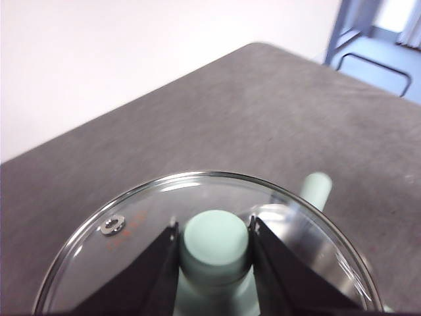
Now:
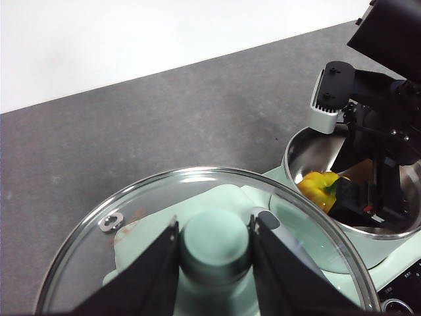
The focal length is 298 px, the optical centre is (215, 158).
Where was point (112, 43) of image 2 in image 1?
out of view
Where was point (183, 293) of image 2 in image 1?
moved
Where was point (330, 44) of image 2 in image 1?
[230, 74]
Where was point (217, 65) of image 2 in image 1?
[108, 122]
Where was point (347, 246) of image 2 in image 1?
moved
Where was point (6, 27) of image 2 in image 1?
out of view
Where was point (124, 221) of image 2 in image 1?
moved
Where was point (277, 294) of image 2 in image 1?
on the gripper
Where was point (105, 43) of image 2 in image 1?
out of view
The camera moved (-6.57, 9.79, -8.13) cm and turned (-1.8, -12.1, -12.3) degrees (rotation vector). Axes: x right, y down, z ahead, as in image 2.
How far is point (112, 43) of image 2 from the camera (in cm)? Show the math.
Same point in image 1: out of view, so can't triangulate
Estimated depth ≈ 57.3 cm
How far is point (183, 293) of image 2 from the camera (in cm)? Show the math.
Same point in image 1: it moved, so can't triangulate
Estimated depth ≈ 11.7 cm
